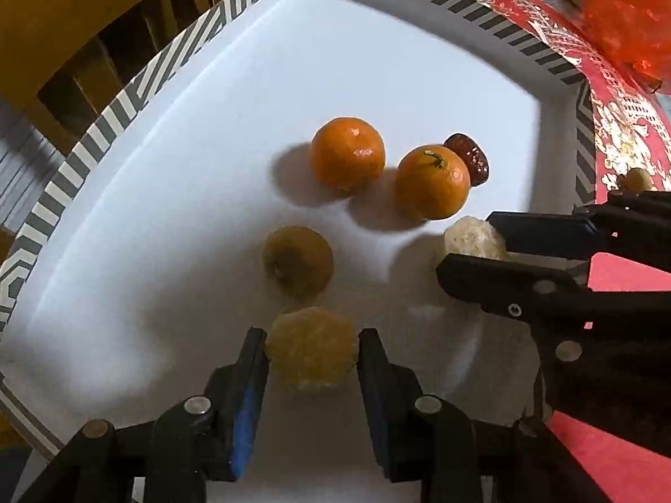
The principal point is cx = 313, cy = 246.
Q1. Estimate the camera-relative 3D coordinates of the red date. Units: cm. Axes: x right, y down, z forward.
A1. (7.9, -4.5, 15.5)

